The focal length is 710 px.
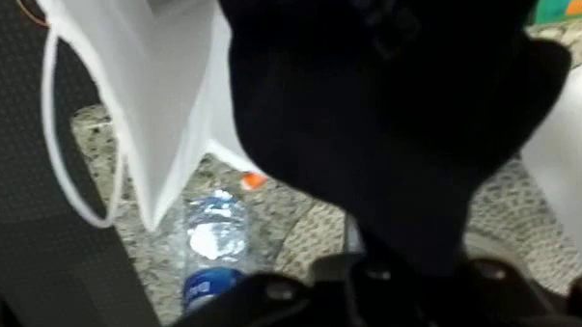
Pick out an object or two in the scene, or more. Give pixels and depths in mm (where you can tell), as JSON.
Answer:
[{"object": "black sock", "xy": [403, 34]}, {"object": "open bag", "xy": [152, 47], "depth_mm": 579}]

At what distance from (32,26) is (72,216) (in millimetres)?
570

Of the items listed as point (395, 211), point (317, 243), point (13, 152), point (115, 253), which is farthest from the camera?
point (115, 253)

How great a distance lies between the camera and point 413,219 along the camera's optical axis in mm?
122

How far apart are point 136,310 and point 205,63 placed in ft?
5.882

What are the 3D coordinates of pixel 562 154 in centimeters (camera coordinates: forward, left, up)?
(62.9, -23.8, 0.7)

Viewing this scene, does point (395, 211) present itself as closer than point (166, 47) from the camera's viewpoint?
Yes

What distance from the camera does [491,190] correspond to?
2.425 feet

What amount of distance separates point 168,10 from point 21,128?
4.076 feet

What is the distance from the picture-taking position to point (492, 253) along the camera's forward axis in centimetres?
73.6

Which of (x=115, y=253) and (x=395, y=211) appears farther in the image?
(x=115, y=253)

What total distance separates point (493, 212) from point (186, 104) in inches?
15.61

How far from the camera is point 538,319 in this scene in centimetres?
10.7

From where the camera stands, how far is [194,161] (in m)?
0.433

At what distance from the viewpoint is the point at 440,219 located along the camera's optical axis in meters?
0.123

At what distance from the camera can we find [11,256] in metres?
1.993

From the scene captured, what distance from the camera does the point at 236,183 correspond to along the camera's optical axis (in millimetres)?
703

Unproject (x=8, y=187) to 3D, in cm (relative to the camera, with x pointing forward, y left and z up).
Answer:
(184.3, 74.6, -6.4)
